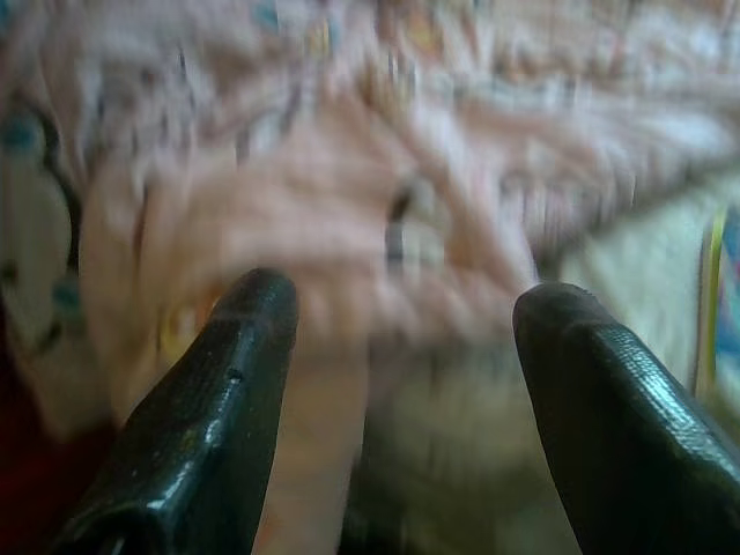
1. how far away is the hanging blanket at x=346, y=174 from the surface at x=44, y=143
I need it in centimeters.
Approx. 23.3 cm.
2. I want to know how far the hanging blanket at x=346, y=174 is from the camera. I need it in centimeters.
Approx. 30.5 cm.
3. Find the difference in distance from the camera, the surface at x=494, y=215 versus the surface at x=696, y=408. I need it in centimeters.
Approx. 23.2 cm.
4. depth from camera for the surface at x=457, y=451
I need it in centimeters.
Approx. 30.3 cm.
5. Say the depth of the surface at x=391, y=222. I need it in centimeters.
Approx. 28.2 cm.
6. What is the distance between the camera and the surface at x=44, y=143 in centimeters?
Approx. 34.6 cm.
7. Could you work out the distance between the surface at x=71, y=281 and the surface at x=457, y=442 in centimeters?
Approx. 30.7 cm.
